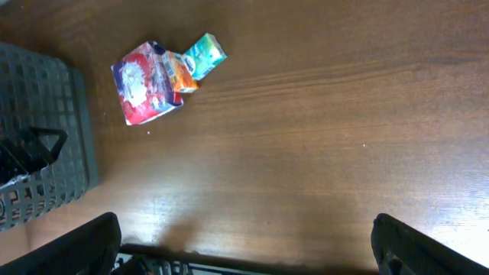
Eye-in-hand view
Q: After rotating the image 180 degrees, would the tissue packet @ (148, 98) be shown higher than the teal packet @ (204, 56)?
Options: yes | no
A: yes
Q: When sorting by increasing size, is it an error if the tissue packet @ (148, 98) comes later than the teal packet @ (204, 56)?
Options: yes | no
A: no
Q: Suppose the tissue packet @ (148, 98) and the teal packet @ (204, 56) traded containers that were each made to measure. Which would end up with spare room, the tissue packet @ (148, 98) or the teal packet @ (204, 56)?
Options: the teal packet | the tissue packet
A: the teal packet
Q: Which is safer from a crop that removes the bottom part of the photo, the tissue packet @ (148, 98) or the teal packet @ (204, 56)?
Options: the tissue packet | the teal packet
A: the teal packet
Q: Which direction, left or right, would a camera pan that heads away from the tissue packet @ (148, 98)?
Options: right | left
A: right
